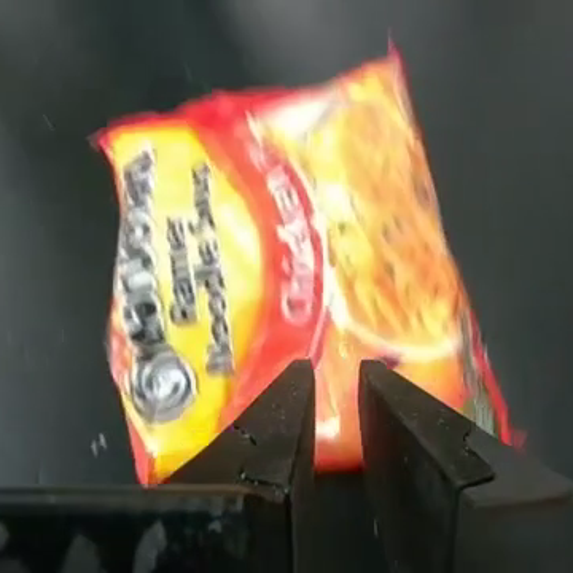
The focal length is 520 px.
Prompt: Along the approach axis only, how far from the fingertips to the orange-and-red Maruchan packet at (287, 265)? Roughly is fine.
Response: Approx. 4cm.

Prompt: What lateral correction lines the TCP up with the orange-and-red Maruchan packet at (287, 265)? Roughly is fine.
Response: 1cm to the left.

